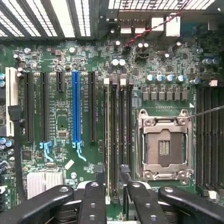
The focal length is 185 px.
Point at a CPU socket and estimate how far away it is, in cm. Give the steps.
Position in the image: (164, 147)
Opposite edges: (164, 116), (164, 179)
Apparent span = 179 - 116 = 63 px
True span ≈ 8.5 cm
Depth = focal length × true span / apparent span = 185 × 8.5 / 63 = 25.0 cm
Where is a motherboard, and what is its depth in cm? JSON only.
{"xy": [63, 114], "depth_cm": 24.4}
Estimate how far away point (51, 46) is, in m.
0.242
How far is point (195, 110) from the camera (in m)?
0.249
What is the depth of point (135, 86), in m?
0.245
